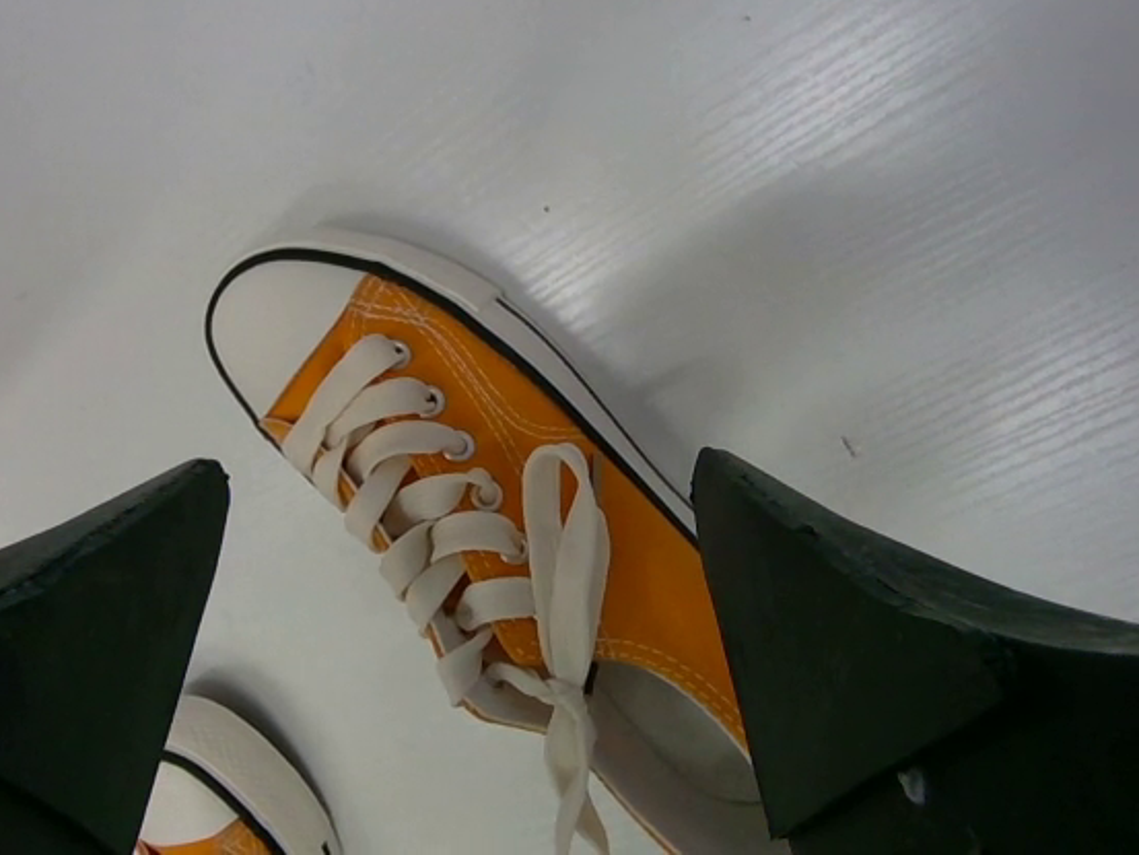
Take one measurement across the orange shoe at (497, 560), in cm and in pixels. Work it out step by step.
Actual size ≈ 8.4 cm
Edges: (414, 620), (644, 457)
Size in the image = sqrt((644 - 414)^2 + (620 - 457)^2) = 282 px
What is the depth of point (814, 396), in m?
0.241
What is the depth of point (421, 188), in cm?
27.3
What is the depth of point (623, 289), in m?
0.255
